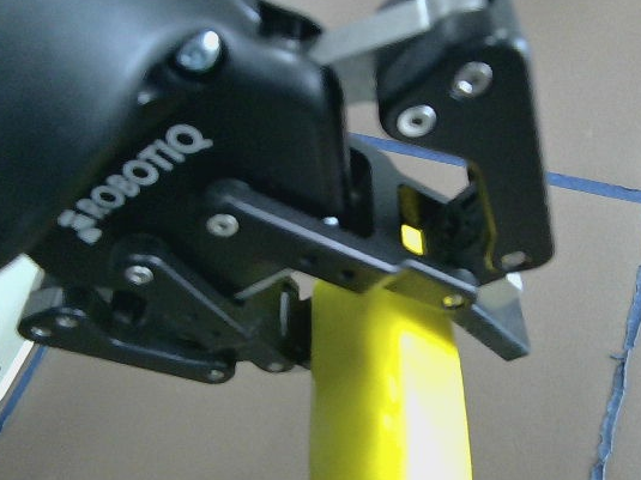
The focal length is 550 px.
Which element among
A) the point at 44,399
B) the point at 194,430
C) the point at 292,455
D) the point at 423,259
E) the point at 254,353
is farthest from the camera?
the point at 44,399

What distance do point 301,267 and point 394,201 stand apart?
28 millimetres

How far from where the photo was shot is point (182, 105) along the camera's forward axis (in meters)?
0.086

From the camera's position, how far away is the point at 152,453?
38.4 cm

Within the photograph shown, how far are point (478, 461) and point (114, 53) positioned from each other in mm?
318

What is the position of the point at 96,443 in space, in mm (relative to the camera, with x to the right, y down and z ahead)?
(-159, 145, 398)

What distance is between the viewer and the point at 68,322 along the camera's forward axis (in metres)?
0.125

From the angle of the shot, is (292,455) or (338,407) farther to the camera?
(292,455)

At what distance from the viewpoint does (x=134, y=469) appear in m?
0.382

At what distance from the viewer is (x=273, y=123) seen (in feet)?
0.296

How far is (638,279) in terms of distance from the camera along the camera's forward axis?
34.2 cm

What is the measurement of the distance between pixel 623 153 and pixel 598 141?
1.9 cm

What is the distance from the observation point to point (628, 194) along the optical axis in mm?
365

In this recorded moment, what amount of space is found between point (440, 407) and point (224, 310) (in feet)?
0.175

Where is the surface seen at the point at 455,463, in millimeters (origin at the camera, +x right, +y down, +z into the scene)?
(30, 49, 122)

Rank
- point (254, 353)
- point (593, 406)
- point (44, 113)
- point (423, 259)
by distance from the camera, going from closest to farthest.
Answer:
1. point (44, 113)
2. point (423, 259)
3. point (254, 353)
4. point (593, 406)

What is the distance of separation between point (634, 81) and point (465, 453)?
373mm

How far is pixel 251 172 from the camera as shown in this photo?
98 mm

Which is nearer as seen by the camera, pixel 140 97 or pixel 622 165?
pixel 140 97

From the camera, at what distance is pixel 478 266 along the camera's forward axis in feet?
0.405

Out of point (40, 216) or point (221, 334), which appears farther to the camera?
point (221, 334)

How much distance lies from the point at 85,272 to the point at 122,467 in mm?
322

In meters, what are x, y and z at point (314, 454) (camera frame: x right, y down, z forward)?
(-0.001, 0.051, 0.132)
